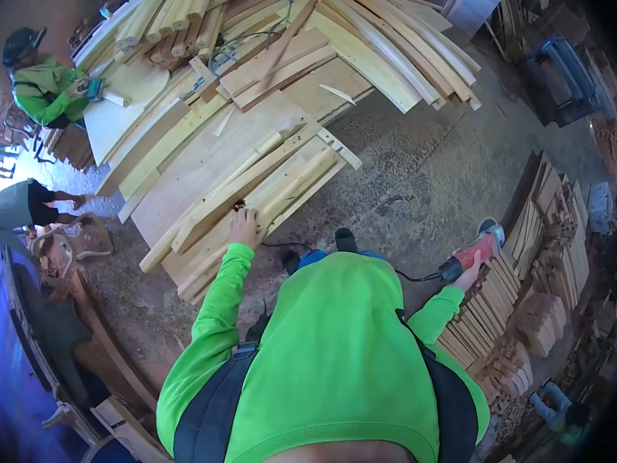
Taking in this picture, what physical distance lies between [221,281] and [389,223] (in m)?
1.178

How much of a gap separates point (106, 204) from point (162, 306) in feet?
3.515

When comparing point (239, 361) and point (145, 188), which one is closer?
point (239, 361)

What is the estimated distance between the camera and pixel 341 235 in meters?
1.431

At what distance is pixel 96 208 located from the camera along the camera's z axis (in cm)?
154.4

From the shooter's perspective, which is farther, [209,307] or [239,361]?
[209,307]

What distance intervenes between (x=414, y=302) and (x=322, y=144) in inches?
53.08

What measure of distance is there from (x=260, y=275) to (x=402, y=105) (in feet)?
4.096

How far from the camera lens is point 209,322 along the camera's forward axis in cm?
40.3

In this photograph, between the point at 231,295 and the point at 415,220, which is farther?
the point at 415,220

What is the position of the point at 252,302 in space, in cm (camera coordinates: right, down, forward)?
(-36.8, 47.3, 150.2)

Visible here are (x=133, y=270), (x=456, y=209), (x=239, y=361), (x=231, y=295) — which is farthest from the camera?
(x=133, y=270)

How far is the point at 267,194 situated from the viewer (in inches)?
26.83

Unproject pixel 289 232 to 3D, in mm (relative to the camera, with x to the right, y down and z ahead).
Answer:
(-120, 4, 1528)

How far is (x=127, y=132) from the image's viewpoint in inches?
28.13

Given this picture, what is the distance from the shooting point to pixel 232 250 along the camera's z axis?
57.1 centimetres

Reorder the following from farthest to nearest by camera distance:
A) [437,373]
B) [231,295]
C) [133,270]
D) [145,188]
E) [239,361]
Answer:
[133,270], [145,188], [231,295], [239,361], [437,373]

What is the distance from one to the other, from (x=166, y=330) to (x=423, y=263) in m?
1.992

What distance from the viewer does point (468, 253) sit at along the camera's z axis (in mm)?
492

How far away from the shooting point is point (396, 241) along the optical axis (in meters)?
1.433

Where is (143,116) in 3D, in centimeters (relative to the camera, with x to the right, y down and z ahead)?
(-66.5, -47.1, 71.1)

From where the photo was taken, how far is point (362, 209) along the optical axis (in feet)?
4.782

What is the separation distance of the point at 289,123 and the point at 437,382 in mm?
715
